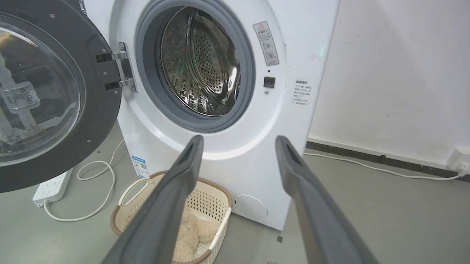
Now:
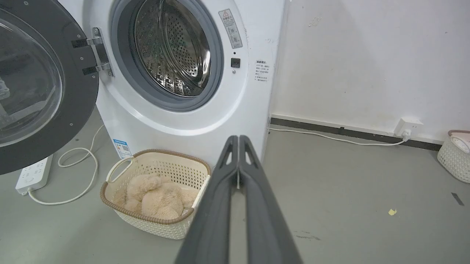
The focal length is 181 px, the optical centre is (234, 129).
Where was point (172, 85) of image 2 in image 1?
[195, 101]
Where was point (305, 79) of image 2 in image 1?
[341, 99]
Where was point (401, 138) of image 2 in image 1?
[456, 172]
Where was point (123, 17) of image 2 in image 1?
[149, 32]
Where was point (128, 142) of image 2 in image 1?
[146, 160]
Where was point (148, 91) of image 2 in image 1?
[170, 108]
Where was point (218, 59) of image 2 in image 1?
[249, 78]
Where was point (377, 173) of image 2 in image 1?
[428, 214]
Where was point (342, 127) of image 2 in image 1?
[383, 155]
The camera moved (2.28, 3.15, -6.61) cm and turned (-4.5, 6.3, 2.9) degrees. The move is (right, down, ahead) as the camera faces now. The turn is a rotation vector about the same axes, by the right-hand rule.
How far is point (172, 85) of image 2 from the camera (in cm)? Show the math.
Same point in image 1: (195, 101)
Lens distortion: small
With the camera's turn undone = (195, 101) rotated by (4.5, -6.3, -2.9) degrees = (171, 88)
Shift in y = 88 - 85 = 3 px, too small to triangulate
Estimated depth: about 76.8 cm
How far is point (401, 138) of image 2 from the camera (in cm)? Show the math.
Same point in image 1: (456, 172)
Lens distortion: too large to triangulate
Estimated depth: about 91.8 cm
